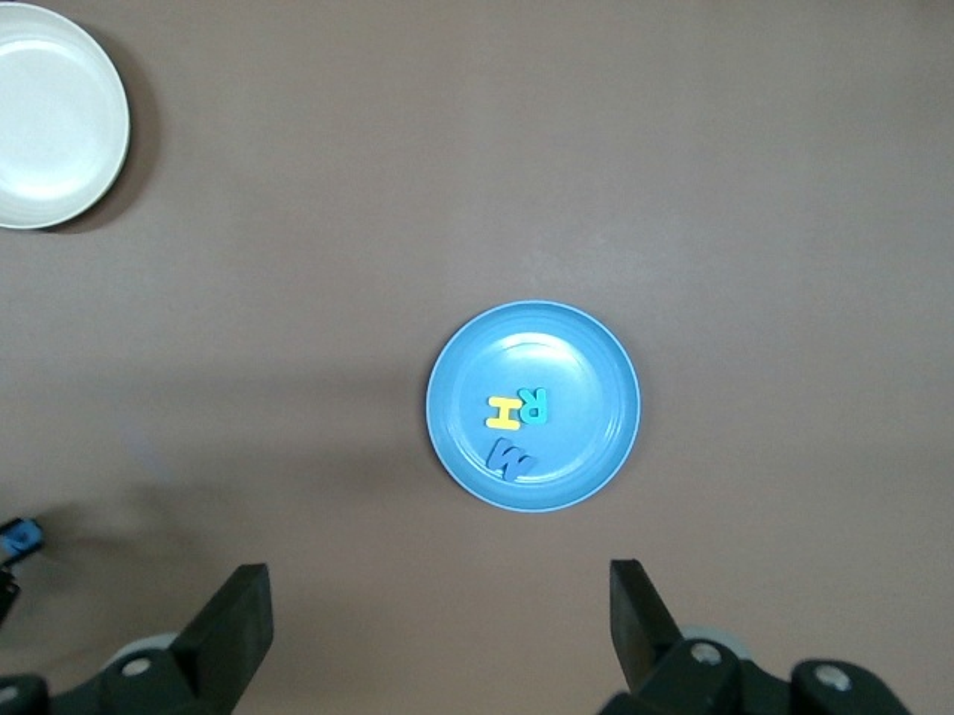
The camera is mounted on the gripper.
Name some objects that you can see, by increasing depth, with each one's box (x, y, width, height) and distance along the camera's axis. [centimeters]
white plate: [0, 1, 130, 228]; 53.5 cm
blue plate: [426, 301, 215, 211]; 54.7 cm
yellow letter: [486, 396, 37, 34]; 54.8 cm
teal letter: [517, 387, 32, 38]; 55.0 cm
blue letter: [486, 438, 51, 43]; 55.2 cm

